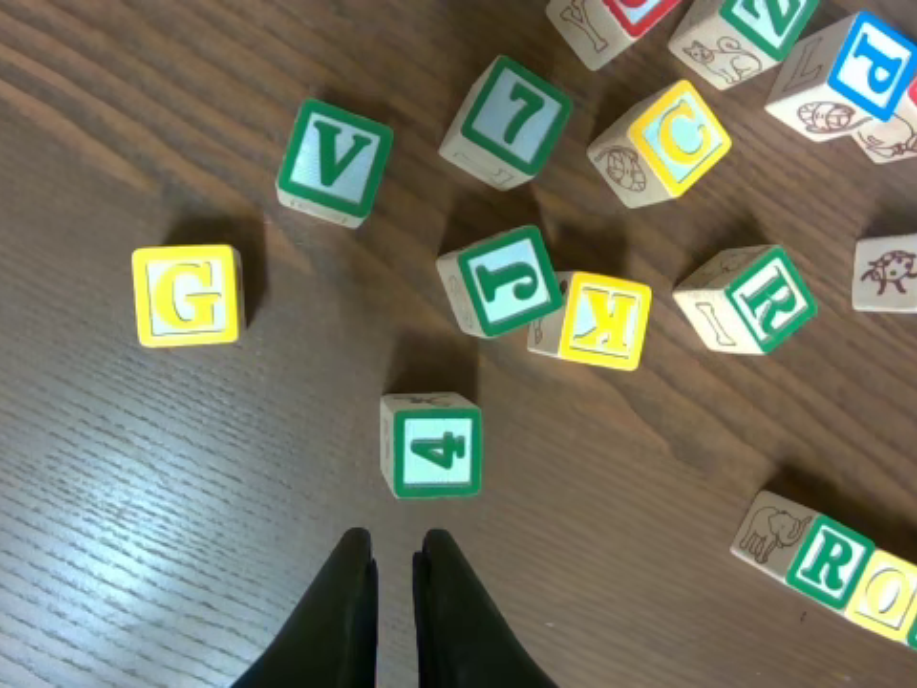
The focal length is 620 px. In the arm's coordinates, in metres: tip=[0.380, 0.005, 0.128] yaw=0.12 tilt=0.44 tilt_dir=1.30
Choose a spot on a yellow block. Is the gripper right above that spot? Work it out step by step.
Yellow block: pixel (893, 585)
Spot straight below the gripper: (321, 415)
Offset right in the image ~ 0.220 m
Offset up in the image ~ -0.065 m
Image right, in the arm's axes = (cos(yaw), sin(yaw)) = (cos(0.12), sin(0.12)) = (0.993, 0.120)
Image up, in the arm's axes = (-sin(yaw), cos(yaw)) = (-0.120, 0.993)
Move = offset right * image right + offset up * image up = 0.220 * (0.993, 0.120) + (-0.065) * (-0.120, 0.993) = (0.226, -0.038) m
Target = tip + move = (0.380, 0.005) + (0.226, -0.038) = (0.606, -0.033) m
Distance to move = sqrt(0.226**2 + (-0.038)**2) = 0.229 m
Lined up (within 0.02 m)? 0.229 >= 0.02, so no
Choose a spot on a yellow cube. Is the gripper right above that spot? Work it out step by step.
Yellow cube: pixel (188, 276)
Spot straight below the gripper: (321, 415)
Offset right in the image ~ -0.043 m
Offset up in the image ~ 0.048 m
Image right, in the arm's axes = (cos(yaw), sin(yaw)) = (cos(0.12), sin(0.12)) = (0.993, 0.120)
Image up, in the arm's axes = (-sin(yaw), cos(yaw)) = (-0.120, 0.993)
Move = offset right * image right + offset up * image up = -0.043 * (0.993, 0.120) + 0.048 * (-0.120, 0.993) = (-0.048, 0.043) m
Target = tip + move = (0.380, 0.005) + (-0.048, 0.043) = (0.332, 0.048) m
Distance to move = sqrt((-0.048)**2 + 0.043**2) = 0.064 m
Lined up (within 0.02 m)? 0.064 >= 0.02, so no
